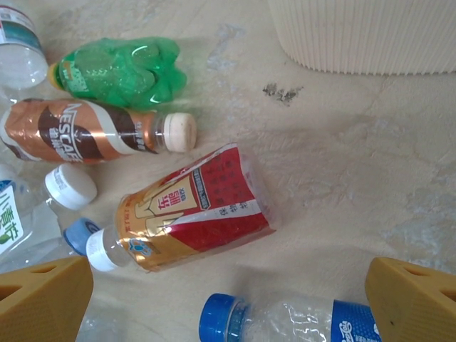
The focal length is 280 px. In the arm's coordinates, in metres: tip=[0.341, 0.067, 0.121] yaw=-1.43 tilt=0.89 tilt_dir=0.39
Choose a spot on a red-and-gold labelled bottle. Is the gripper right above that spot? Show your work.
Red-and-gold labelled bottle: at (192, 210)
Where the gripper would land: (274, 276)
Gap right in the image ≈ -0.037 m
Gap up in the image ≈ 0.034 m
Image right, in the arm's axes = (cos(yaw), sin(yaw)) = (cos(-1.43), sin(-1.43)) = (0.140, -0.990)
Image up, in the arm's axes = (-sin(yaw), cos(yaw)) = (0.990, 0.140)
Move = gap right · image right + gap up · image up = -0.037 · (0.140, -0.990) + 0.034 · (0.990, 0.140) = (0.028, 0.041) m
New position = tip + move = (0.341, 0.067) + (0.028, 0.041) = (0.369, 0.108) m
Length of the move = √(0.028² + 0.041²) = 0.050 m
Lined up (within 0.02 m)? 0.050 ≥ 0.02, so no
